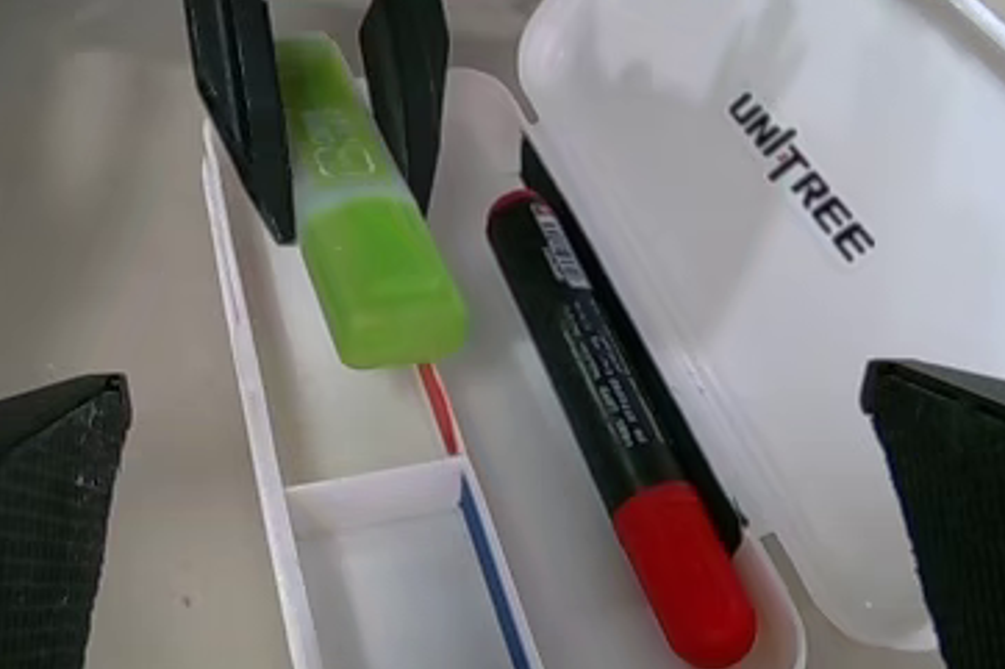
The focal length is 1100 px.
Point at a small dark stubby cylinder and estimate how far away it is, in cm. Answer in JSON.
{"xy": [681, 556], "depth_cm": 19.5}
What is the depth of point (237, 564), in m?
0.21
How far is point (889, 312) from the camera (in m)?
0.20
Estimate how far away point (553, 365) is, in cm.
23.2
